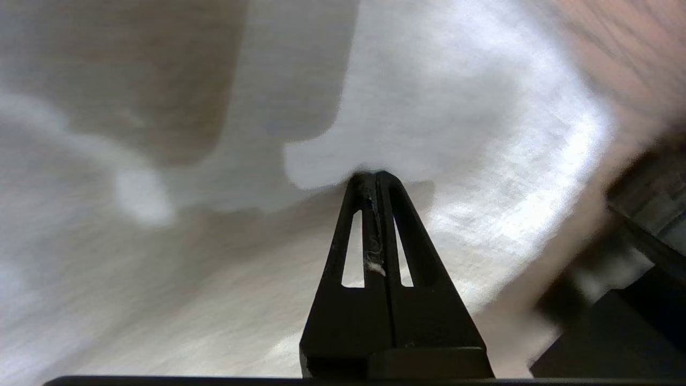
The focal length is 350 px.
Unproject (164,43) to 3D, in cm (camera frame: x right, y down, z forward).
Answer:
(-4.0, -3.6, 7.8)

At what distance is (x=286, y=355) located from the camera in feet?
0.59

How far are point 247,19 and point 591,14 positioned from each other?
0.14 metres

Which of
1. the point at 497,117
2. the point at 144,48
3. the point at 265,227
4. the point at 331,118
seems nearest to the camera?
the point at 144,48

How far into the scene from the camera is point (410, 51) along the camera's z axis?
116mm

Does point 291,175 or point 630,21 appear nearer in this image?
point 291,175

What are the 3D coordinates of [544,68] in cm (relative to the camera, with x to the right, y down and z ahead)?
(8.2, -5.3, 14.0)

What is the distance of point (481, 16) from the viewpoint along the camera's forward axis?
0.12m

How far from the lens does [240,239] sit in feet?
0.45

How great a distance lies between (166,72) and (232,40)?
0.02m

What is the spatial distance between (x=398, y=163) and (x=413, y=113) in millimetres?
20

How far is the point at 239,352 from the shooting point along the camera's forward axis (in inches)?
6.36

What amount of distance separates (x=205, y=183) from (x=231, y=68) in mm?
36

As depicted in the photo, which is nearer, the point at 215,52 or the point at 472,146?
the point at 215,52

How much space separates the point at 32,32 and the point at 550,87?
17.0 cm

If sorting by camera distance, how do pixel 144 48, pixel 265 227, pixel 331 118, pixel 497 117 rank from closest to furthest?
pixel 144 48 → pixel 331 118 → pixel 265 227 → pixel 497 117

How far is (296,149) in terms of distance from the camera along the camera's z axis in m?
0.11

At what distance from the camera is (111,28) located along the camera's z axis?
0.07 meters

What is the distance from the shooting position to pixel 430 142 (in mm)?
146

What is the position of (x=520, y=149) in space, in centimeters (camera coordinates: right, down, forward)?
(9.0, -2.5, 17.3)

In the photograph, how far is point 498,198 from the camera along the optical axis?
0.19 metres

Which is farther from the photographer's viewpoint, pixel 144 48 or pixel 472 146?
pixel 472 146
